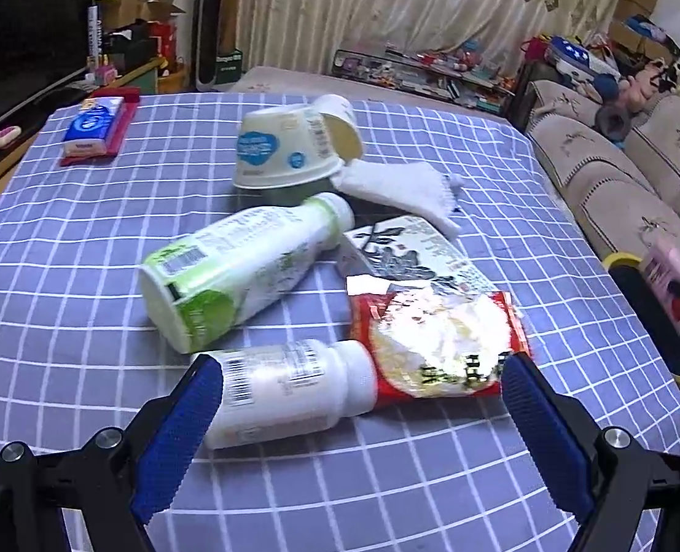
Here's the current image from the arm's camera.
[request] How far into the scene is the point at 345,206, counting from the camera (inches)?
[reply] It's roughly 10.2in from the lens.
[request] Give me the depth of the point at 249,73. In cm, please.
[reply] Maybe 214.9cm.
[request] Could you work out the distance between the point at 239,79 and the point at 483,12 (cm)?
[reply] roughly 176.4cm
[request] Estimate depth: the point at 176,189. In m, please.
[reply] Estimated at 0.300m.
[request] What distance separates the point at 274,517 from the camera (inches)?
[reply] It's about 5.9in away.
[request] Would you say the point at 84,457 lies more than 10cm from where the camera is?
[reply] No
